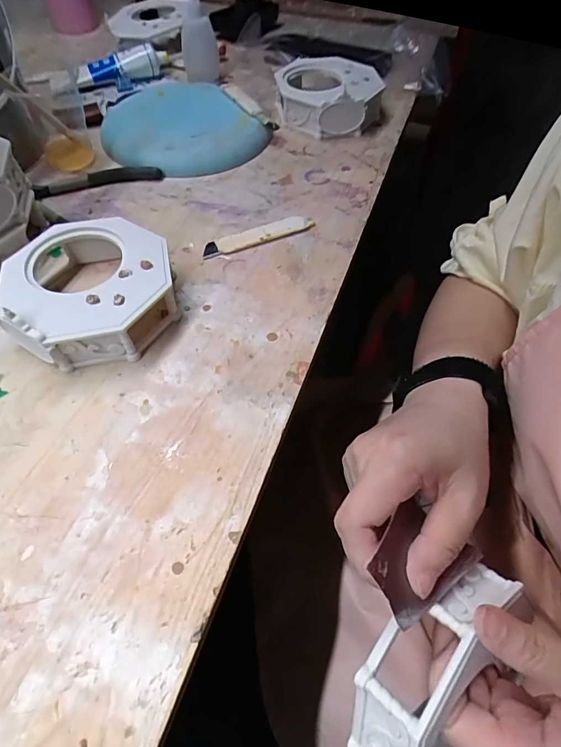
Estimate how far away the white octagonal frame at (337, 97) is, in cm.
45.9
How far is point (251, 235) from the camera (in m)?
0.363
